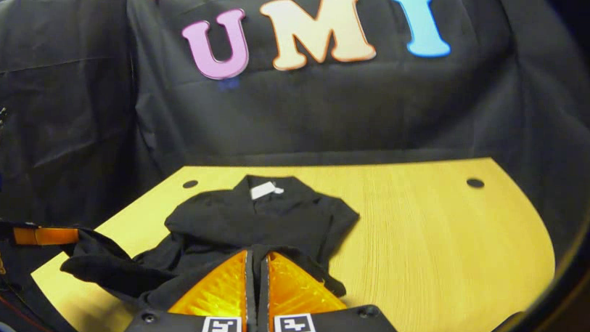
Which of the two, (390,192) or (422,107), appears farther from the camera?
(422,107)

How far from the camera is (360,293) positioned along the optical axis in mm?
271

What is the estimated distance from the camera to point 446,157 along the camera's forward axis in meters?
0.772

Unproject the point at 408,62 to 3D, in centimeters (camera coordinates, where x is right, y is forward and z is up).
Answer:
(39.5, 66.6, 38.2)

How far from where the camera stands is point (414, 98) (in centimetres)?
71.8

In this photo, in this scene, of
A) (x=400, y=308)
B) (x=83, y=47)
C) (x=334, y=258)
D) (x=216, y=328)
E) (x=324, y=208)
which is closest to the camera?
(x=216, y=328)

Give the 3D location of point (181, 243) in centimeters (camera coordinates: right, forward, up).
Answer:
(-20.6, 39.0, -16.7)

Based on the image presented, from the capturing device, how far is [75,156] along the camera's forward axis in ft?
2.102

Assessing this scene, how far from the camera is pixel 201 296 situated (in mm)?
83

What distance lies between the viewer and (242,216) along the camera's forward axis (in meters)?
0.442

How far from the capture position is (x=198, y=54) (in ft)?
2.685

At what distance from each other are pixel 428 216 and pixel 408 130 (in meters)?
0.472

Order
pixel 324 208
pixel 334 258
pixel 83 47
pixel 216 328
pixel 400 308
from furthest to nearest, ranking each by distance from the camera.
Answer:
pixel 83 47 → pixel 324 208 → pixel 334 258 → pixel 400 308 → pixel 216 328

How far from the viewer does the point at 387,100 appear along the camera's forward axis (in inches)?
29.36

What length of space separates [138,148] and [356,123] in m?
0.994

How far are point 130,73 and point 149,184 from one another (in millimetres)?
667

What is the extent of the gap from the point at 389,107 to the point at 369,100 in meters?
0.074

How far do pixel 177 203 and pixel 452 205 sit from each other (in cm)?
66.4

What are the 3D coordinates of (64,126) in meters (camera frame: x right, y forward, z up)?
(-0.864, 0.578, 0.184)

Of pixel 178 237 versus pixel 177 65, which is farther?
pixel 177 65

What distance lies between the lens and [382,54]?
0.678 m

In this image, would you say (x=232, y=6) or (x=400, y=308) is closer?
(x=400, y=308)

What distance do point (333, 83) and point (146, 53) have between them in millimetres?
867
